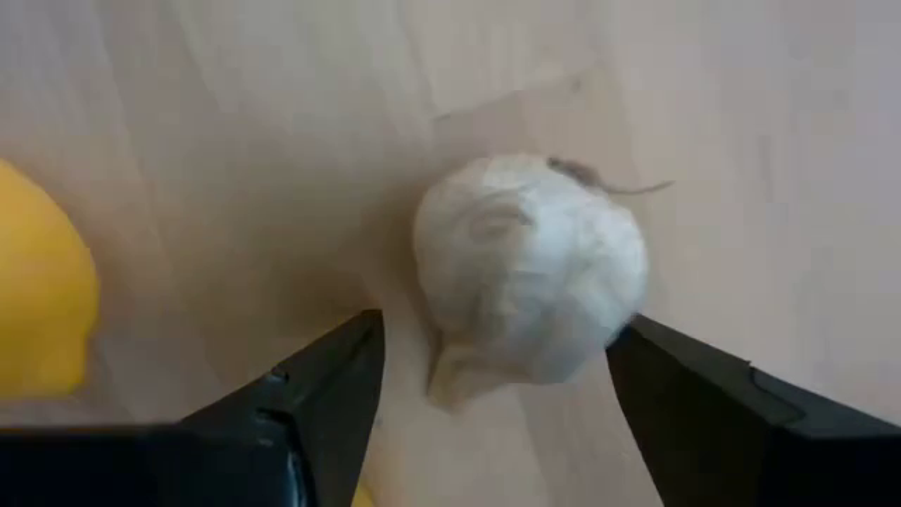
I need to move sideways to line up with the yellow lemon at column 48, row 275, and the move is 3in to the left.
